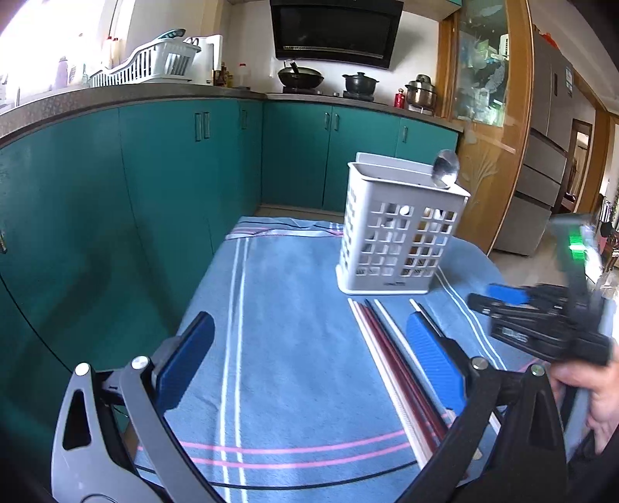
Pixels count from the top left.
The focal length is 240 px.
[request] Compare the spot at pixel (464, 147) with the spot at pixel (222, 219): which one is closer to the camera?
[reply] spot at pixel (222, 219)
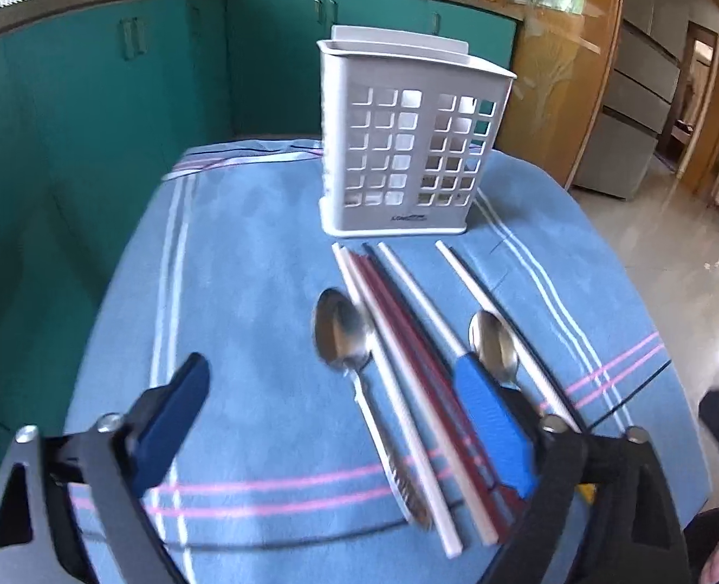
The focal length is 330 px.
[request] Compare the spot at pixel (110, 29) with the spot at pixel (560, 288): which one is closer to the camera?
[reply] spot at pixel (560, 288)
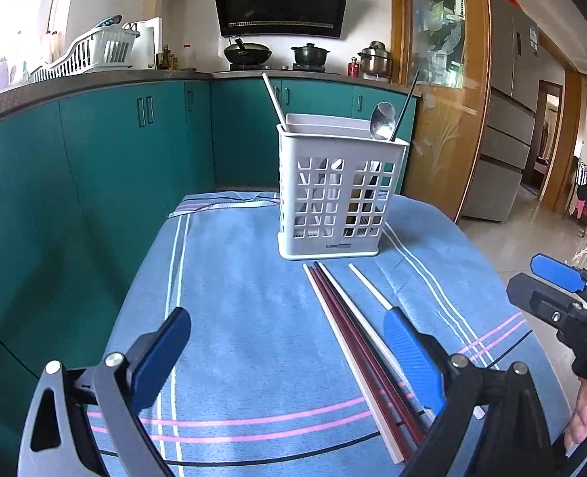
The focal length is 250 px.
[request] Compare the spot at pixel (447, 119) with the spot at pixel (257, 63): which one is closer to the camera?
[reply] spot at pixel (447, 119)
